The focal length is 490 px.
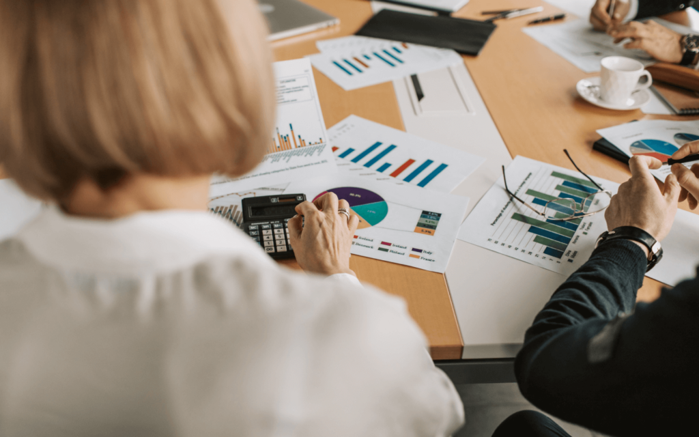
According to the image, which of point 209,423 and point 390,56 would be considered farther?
point 390,56

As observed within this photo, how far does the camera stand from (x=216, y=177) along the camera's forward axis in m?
1.00

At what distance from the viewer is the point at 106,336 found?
0.38 metres

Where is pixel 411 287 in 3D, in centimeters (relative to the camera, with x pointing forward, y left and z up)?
(79, -10, -11)

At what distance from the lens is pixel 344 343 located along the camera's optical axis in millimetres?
379

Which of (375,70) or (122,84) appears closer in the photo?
(122,84)

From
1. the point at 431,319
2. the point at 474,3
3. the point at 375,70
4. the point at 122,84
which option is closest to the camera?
the point at 122,84

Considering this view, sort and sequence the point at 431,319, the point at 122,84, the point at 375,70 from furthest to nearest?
the point at 375,70, the point at 431,319, the point at 122,84

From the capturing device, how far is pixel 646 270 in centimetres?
79

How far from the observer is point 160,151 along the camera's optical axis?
1.24 ft

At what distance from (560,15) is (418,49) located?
0.60 metres

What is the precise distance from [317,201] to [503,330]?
0.37m

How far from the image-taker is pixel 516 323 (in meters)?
0.73

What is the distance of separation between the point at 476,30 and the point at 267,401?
61.0 inches

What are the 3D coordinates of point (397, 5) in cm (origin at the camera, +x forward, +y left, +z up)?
(179, -18, 78)

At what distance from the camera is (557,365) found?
24.0 inches

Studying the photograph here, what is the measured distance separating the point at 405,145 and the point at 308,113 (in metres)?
0.24

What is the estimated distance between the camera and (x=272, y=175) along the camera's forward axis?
3.32ft

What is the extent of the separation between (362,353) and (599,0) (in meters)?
1.63

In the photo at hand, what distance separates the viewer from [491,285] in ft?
2.58

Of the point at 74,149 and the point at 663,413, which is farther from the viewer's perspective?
the point at 663,413

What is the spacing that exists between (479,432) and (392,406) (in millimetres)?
919

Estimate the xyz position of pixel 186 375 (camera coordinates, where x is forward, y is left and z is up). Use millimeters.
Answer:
(372, 124, -119)
